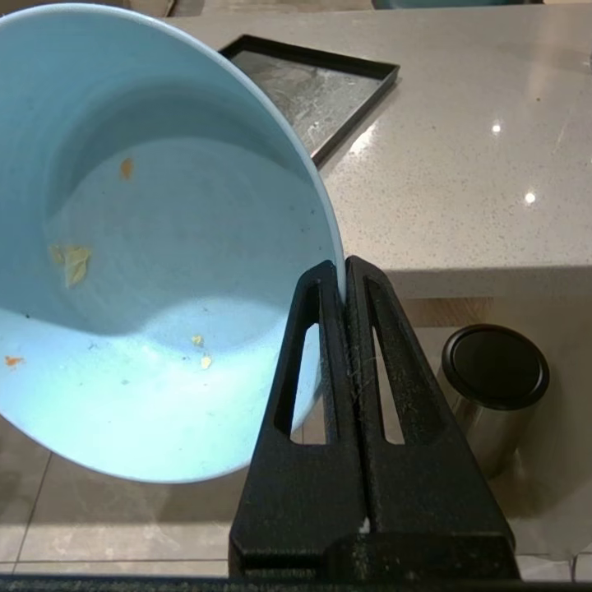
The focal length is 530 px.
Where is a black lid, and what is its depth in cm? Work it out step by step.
Location: (496, 368)
Endpoints: (447, 343), (544, 392)
Span in the image = sqrt((544 - 447)**2 + (392 - 343)**2) = 109 px
Physical span ~ 20.1 cm
Depth = focal length * physical span / span in the image = 530 * 20.1 / 109 = 97.7 cm
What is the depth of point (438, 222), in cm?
51.0
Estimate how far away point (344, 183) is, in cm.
55.3
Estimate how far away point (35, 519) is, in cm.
116.0
